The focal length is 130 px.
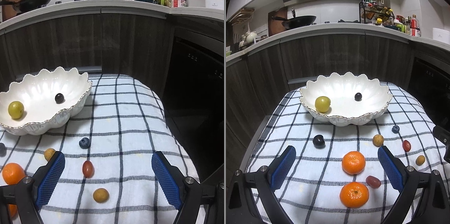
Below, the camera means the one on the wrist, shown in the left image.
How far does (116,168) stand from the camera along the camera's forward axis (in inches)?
8.40

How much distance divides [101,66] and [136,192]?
0.686 metres

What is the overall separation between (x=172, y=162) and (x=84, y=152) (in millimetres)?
166

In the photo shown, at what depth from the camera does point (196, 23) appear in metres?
0.385

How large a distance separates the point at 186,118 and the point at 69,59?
2.301 ft

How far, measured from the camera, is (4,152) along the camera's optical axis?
21.6 cm

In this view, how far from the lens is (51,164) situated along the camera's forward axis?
0.087m

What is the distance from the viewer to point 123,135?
0.272 meters

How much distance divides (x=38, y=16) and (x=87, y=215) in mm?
829

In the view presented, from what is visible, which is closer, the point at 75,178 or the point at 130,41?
the point at 75,178

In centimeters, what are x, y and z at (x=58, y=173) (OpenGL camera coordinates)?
(-4.2, -4.8, -9.1)

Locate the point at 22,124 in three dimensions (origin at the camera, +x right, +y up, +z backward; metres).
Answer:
(-0.229, -0.032, -0.283)

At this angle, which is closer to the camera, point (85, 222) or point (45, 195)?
point (45, 195)

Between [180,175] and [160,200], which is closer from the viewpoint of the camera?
[180,175]

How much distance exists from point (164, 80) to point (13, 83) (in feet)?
2.667

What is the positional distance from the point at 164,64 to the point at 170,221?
0.799 metres

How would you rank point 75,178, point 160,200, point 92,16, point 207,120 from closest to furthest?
point 160,200, point 75,178, point 207,120, point 92,16

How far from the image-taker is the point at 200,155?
0.477 metres

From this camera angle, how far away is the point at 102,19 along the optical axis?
564 millimetres

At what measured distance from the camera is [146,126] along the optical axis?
0.288 m

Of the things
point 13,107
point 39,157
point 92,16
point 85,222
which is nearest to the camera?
point 85,222

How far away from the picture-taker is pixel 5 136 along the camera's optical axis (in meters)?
0.256

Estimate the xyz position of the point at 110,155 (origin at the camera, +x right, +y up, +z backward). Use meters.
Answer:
(-0.002, -0.079, -0.236)
